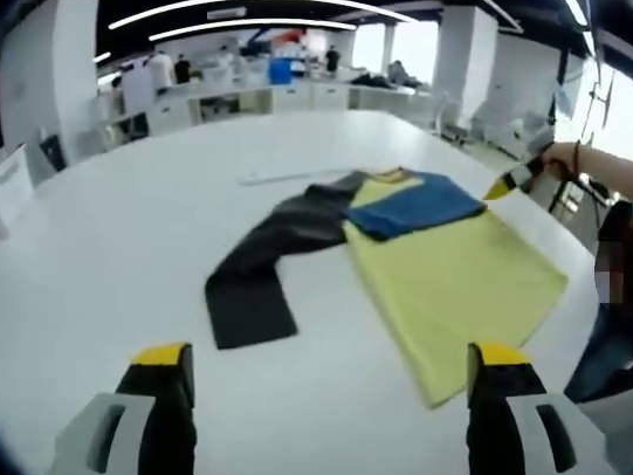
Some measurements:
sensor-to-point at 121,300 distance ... 24.2 cm.
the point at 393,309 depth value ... 25.7 cm.
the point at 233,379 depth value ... 19.2 cm.
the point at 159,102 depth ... 166.9 cm.
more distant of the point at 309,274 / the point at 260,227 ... The point at 260,227.
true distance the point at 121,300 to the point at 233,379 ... 19.2 cm.
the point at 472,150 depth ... 313.3 cm.
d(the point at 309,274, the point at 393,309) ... 10.7 cm.
